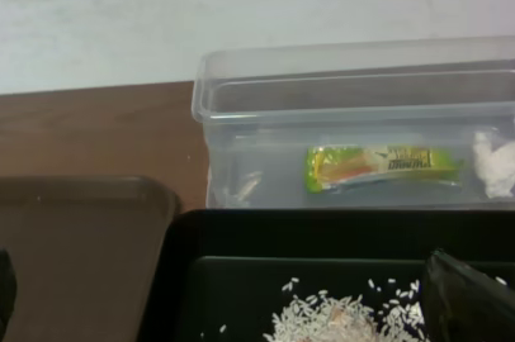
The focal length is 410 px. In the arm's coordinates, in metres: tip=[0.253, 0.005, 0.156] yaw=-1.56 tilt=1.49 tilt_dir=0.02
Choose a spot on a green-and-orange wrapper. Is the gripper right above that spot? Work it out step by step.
Green-and-orange wrapper: pixel (383, 165)
Going straight down, the gripper lands: below the image
Gap right in the image ≈ 0.127 m
Gap up in the image ≈ 0.224 m
Image right, in the arm's axes = (cos(yaw), sin(yaw)) = (cos(-1.56), sin(-1.56)) = (0.011, -1.000)
Image up, in the arm's axes = (-sin(yaw), cos(yaw)) = (1.000, 0.011)
Move = gap right × image right + gap up × image up = 0.127 × (0.011, -1.000) + 0.224 × (1.000, 0.011) = (0.225, -0.125) m
New position = tip + move = (0.253, 0.005) + (0.225, -0.125) = (0.478, -0.120) m
Distance to move = √(0.225² + (-0.125)²) = 0.257 m
Lined up (within 0.02 m)? 0.257 ≥ 0.02, so no
